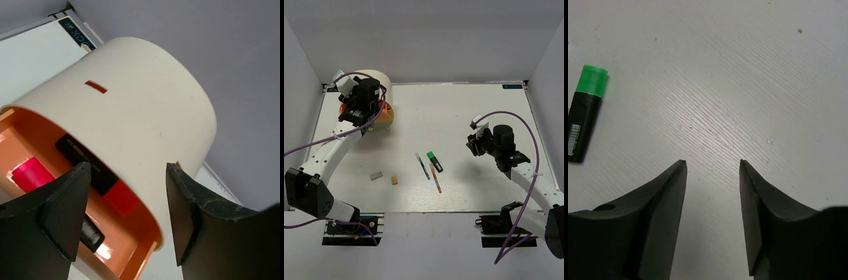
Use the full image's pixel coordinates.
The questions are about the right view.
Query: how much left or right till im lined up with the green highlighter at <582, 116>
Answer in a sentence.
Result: Relative to the jaws, the side-to-side position of the green highlighter at <582, 116> is 142mm left.
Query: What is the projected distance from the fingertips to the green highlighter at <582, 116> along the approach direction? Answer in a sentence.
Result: The fingertips would draw level with the green highlighter at <582, 116> after a forward move of 91mm.
